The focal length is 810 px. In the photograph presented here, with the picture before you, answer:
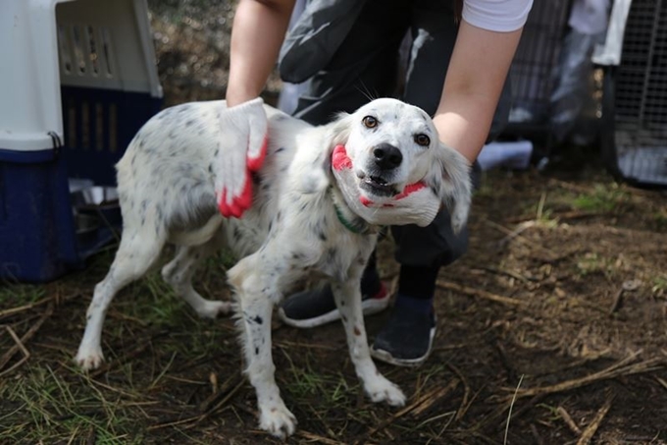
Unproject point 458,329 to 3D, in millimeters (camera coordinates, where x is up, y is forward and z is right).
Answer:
(-429, 3254, 502)

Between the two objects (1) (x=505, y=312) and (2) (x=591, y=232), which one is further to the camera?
(2) (x=591, y=232)

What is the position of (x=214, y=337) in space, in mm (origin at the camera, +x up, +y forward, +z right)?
(-437, 3090, -454)

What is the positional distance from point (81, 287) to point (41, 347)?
0.44 m

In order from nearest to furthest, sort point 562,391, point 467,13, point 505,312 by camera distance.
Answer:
point 467,13, point 562,391, point 505,312

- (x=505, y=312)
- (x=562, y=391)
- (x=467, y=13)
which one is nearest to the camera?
(x=467, y=13)

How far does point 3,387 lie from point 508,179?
10.5 feet

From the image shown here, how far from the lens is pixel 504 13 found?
2264 mm

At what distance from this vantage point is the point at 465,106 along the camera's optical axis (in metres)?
2.35

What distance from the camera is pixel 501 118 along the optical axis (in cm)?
274

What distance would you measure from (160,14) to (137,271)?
3.11 m

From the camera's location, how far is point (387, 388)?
2783 mm

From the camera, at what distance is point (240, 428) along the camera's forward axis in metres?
2.58

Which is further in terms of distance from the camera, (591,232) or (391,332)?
(591,232)

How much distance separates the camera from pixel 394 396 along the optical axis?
9.08 feet

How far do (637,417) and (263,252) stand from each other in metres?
1.38

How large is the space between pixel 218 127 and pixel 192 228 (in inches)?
15.8

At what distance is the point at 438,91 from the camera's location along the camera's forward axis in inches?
106

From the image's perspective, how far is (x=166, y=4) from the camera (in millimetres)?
5371

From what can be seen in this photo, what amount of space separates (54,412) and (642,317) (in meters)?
2.30

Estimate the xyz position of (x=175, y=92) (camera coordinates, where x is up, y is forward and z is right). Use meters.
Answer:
(0.87, 5.45, -1.06)

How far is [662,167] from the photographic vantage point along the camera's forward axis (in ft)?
15.9

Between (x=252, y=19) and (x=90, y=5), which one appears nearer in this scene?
(x=252, y=19)
